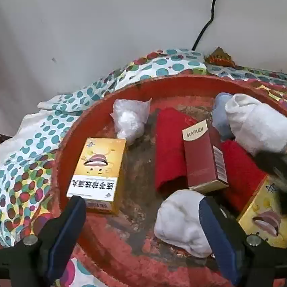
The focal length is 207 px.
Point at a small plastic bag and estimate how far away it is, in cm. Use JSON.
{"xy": [130, 119], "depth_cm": 26.2}
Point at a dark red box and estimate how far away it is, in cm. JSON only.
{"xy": [203, 159], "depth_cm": 17.5}
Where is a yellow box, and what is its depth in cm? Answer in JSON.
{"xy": [98, 173], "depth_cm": 21.3}
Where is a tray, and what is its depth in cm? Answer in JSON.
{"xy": [179, 280], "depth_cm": 15.3}
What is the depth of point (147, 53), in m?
0.49
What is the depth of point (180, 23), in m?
0.41
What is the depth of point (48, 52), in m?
0.59
